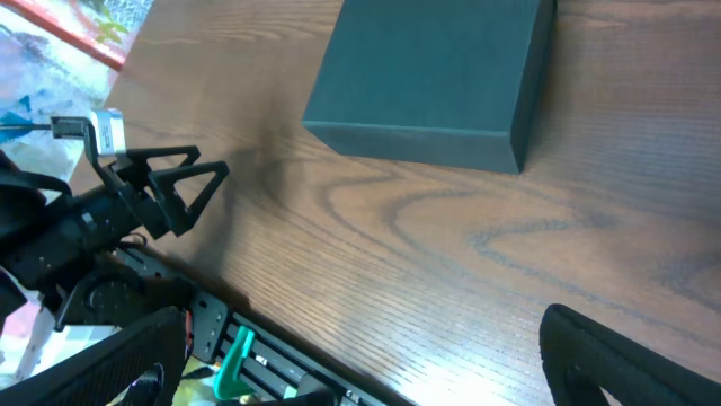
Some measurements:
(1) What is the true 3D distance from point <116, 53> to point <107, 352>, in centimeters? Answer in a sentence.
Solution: Point <116, 53> and point <107, 352> are 103.7cm apart.
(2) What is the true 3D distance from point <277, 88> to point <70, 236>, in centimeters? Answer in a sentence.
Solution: Point <277, 88> and point <70, 236> are 32.2cm apart.
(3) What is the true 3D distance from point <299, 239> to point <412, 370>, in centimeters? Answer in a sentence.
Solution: Point <299, 239> and point <412, 370> are 19.5cm apart.
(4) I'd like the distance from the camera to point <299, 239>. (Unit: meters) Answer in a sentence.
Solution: The depth of point <299, 239> is 0.442m.
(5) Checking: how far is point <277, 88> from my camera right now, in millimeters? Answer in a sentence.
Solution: Point <277, 88> appears at a camera distance of 541mm.
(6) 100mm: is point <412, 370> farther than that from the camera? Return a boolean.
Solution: true
